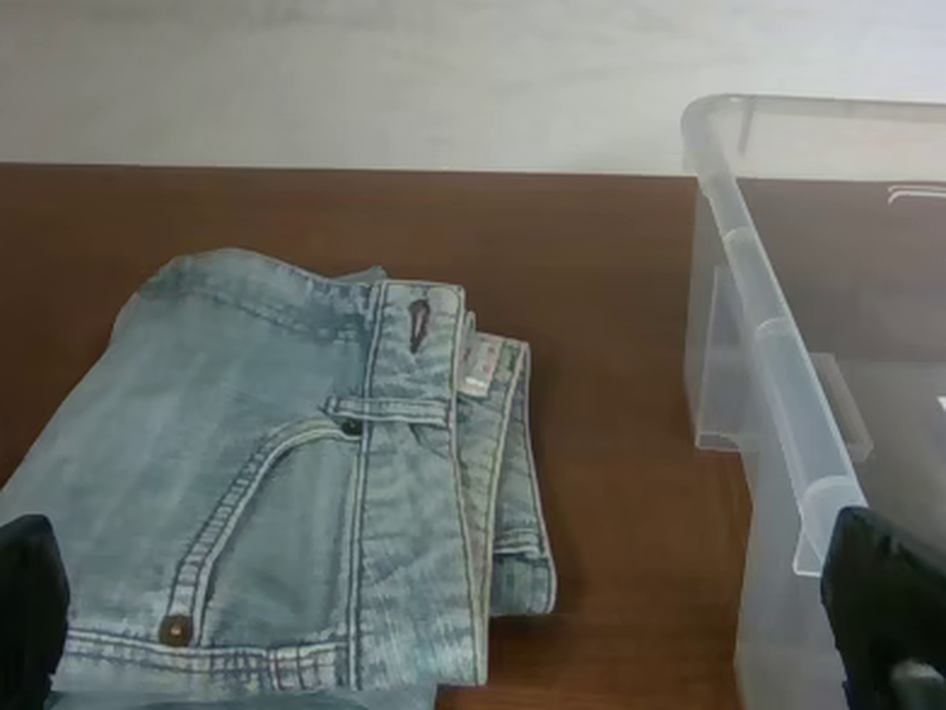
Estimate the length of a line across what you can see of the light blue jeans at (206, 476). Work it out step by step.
Real span ~ 19.6 cm
Edges: (18, 469), (536, 489)
Apparent span = sqrt((536 - 18)**2 + (489 - 469)**2) = 518 px
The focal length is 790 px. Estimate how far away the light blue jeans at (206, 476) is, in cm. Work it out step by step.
Depth = focal length * real span / apparent span = 790 * 19.6 / 518 = 29.9 cm
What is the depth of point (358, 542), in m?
0.26
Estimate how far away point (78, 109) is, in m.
0.63
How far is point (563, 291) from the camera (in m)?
0.48
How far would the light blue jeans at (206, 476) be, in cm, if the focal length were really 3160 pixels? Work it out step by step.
Depth = focal length * real span / apparent span = 3160 * 19.6 / 518 = 119.6 cm
